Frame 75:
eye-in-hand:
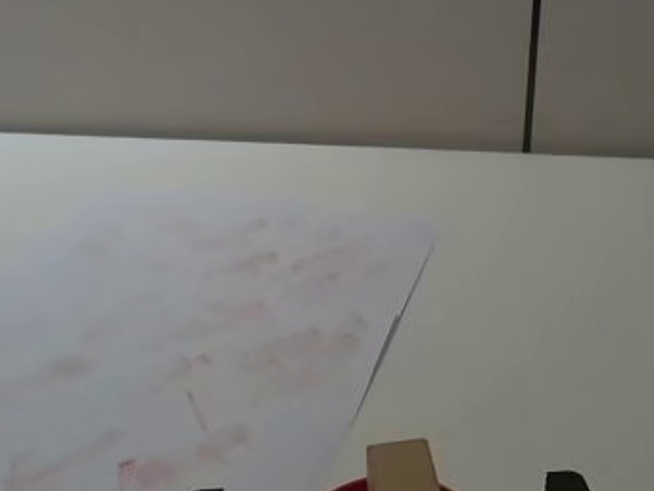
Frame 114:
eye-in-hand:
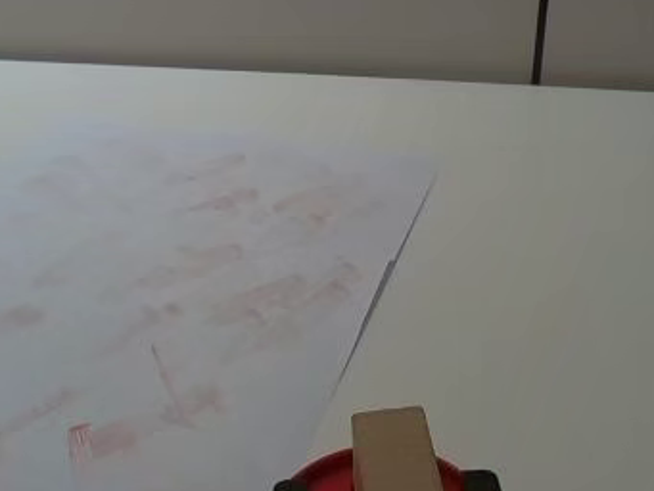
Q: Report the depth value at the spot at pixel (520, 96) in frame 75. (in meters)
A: 0.460
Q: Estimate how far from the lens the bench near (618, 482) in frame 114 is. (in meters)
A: 0.224
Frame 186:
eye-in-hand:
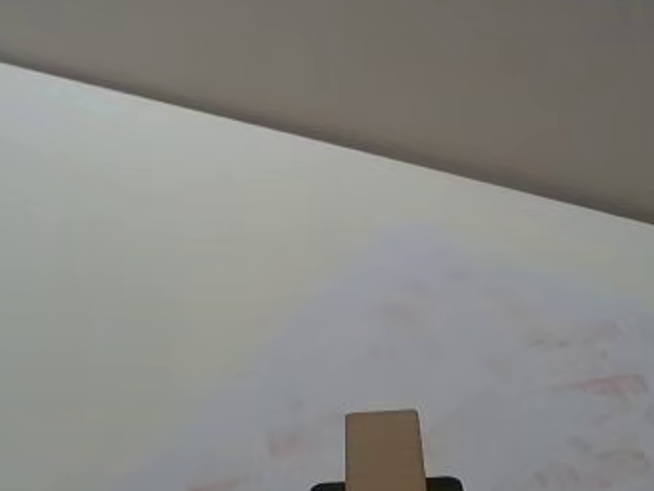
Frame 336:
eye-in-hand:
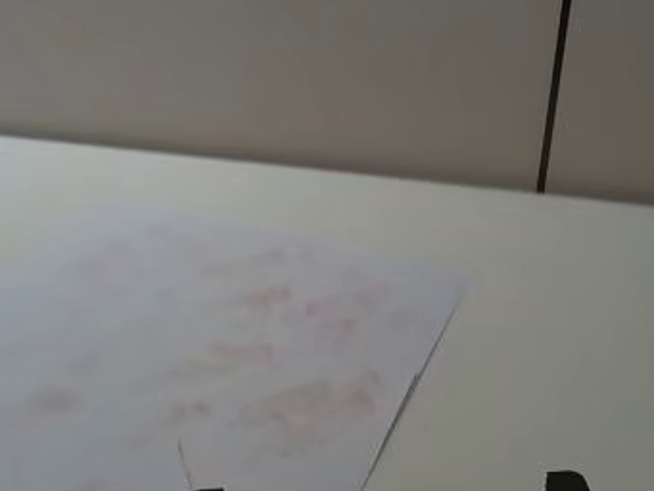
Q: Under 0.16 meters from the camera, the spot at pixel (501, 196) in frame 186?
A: No.
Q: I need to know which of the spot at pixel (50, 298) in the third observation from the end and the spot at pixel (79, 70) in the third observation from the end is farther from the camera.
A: spot at pixel (79, 70) in the third observation from the end
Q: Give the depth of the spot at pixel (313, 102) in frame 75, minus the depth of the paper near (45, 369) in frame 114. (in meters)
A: 0.218
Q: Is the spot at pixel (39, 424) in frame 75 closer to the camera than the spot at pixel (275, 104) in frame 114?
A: Yes.
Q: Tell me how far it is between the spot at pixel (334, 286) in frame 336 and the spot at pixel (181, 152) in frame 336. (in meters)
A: 0.198
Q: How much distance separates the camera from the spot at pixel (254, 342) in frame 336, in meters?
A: 0.329
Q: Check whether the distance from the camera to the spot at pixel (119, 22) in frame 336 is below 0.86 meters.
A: Yes.
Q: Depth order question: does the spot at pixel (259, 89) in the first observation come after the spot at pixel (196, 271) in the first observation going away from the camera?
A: Yes.
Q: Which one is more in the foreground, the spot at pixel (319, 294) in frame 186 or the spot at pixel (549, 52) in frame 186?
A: spot at pixel (319, 294) in frame 186
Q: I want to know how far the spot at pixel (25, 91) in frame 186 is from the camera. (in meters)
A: 0.469
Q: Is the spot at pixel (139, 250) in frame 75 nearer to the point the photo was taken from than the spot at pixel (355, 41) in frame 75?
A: Yes.
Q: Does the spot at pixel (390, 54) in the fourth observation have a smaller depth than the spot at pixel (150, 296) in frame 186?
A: No.
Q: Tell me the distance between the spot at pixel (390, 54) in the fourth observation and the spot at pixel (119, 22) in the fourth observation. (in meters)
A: 0.171
